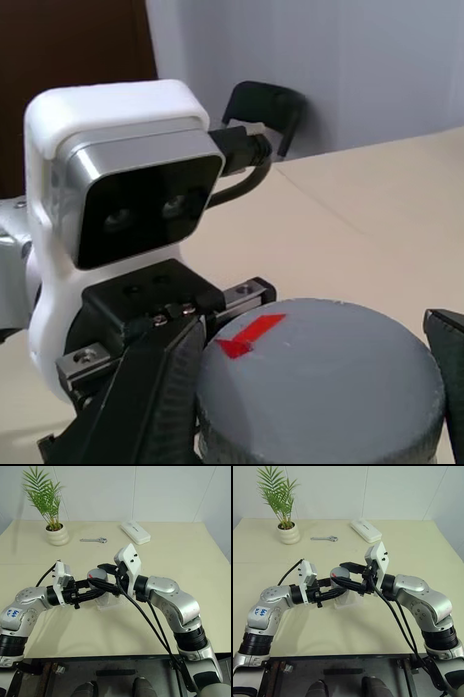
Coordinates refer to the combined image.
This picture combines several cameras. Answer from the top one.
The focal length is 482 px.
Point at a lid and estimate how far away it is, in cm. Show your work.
Location: (315, 397)
Endpoints: (199, 402), (443, 402)
Apparent size = 443 − 199 = 244 px
Real size ≈ 4.4 cm
Depth = focal length × real size / apparent size = 482 × 4.4 / 244 = 8.7 cm
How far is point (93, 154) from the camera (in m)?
0.114
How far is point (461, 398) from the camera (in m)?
0.087
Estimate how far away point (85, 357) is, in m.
0.147
